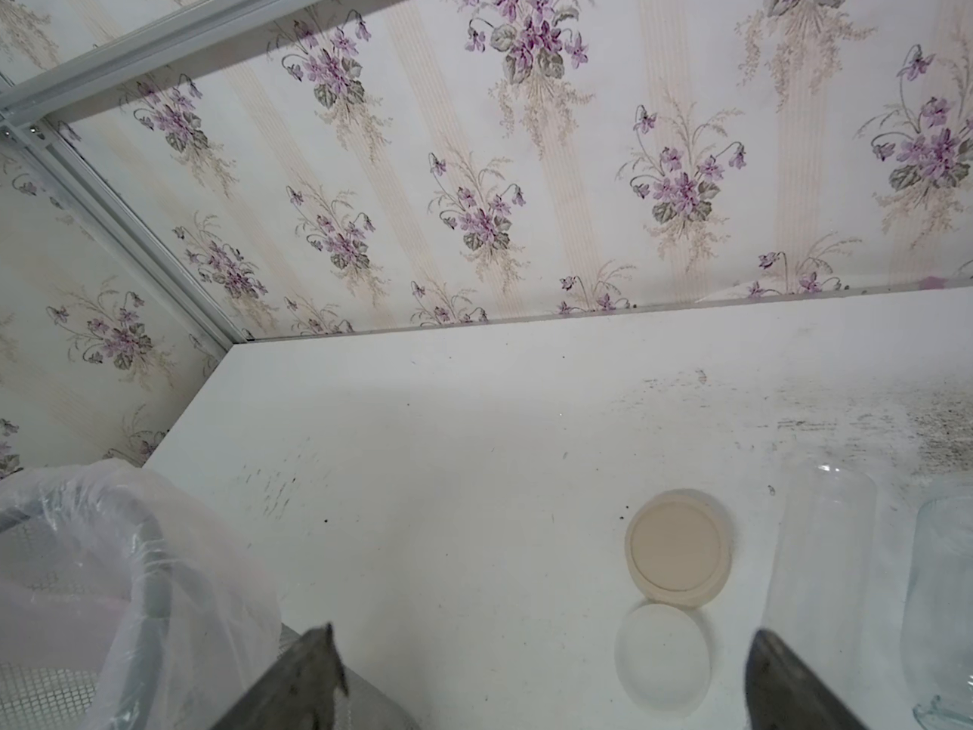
- Measured only along the gripper's pointing direction, how far away from the fingertips is the tan lid at pixel 679,536? Tell me briefly.
- Still 9.8 inches.
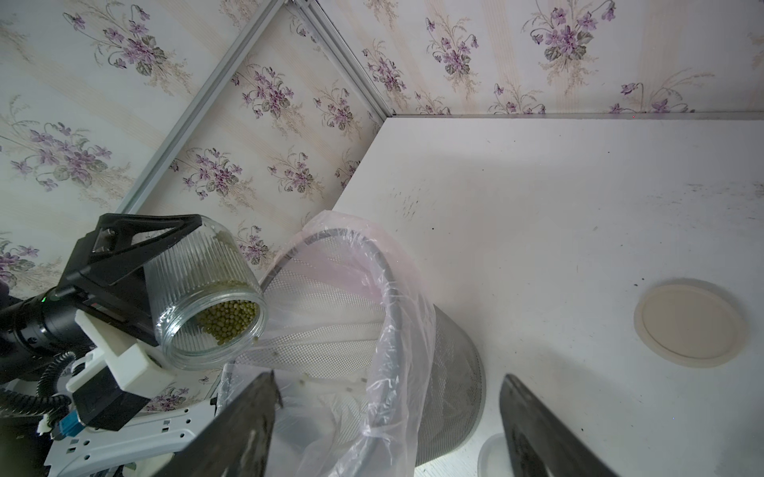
- Measured only along the gripper's pointing direction, how far away from the fingertips is the lid at pixel 688,325? Tell me briefly.
- Still 6.5 inches.
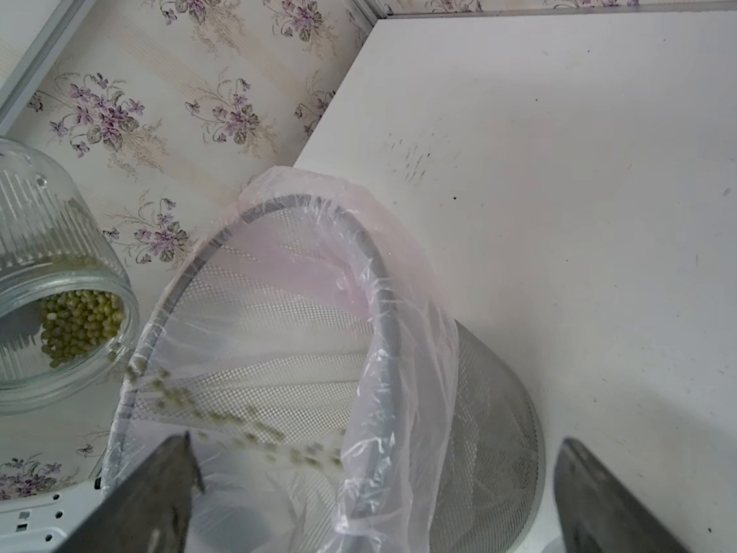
- Measured only along the gripper's pointing direction, how far away from the fingertips is the wide ribbed jar at pixel 7,244? Tell me briefly.
- Still 4.4 inches.
